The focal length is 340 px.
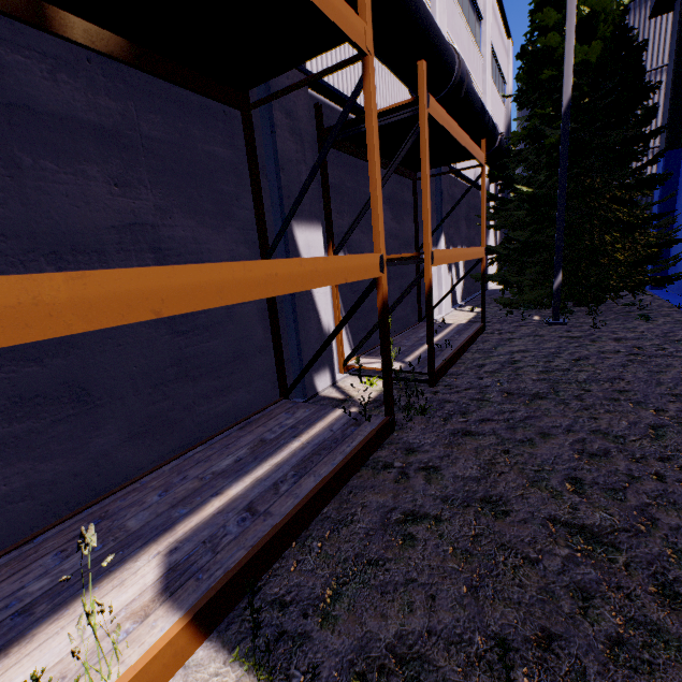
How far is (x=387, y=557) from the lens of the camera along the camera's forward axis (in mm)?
2592

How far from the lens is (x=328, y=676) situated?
1885 millimetres

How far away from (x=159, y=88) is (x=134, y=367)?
9.70ft

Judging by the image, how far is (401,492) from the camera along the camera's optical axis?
10.8 ft

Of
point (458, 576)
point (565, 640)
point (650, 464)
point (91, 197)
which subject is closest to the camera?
point (565, 640)

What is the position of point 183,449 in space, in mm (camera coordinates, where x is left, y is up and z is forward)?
(1865, -1277, 4060)

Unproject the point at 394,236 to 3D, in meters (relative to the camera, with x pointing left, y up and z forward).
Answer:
(-1.38, 2.68, 8.83)

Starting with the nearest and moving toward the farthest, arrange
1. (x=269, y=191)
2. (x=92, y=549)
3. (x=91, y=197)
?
1. (x=92, y=549)
2. (x=91, y=197)
3. (x=269, y=191)

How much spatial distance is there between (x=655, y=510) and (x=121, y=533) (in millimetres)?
4354

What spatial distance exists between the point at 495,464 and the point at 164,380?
145 inches

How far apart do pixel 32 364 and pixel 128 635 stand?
2.20 metres

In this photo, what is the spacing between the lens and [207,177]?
418 centimetres

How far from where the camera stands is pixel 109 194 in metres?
3.29

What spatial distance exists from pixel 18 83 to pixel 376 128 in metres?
3.09

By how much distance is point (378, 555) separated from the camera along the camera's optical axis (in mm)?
2620

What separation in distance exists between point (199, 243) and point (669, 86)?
17.6 meters

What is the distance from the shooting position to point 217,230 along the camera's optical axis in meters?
4.32

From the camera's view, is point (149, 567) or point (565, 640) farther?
point (149, 567)

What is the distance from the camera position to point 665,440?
12.2ft

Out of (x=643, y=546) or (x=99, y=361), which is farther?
(x=99, y=361)

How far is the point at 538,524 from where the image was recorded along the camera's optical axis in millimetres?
2772

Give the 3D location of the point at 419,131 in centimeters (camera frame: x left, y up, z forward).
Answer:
(-115, 308, 505)
